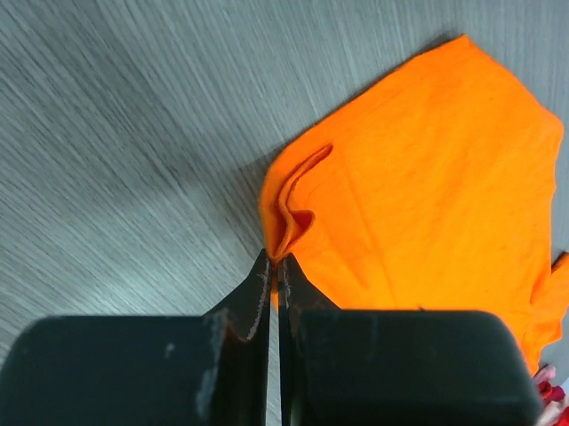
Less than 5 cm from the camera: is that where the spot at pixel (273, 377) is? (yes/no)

no

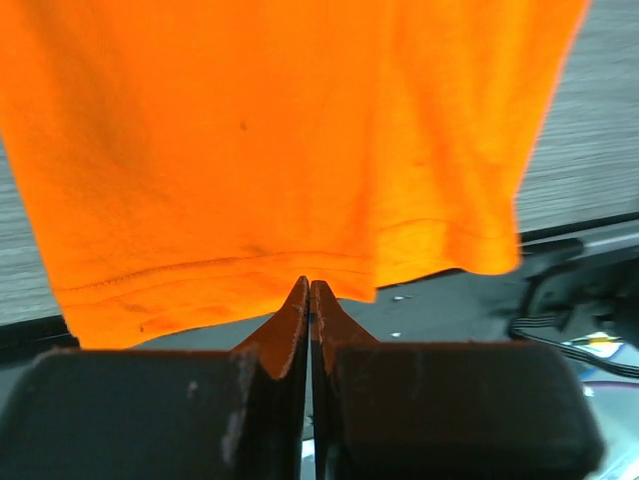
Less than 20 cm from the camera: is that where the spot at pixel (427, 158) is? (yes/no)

yes

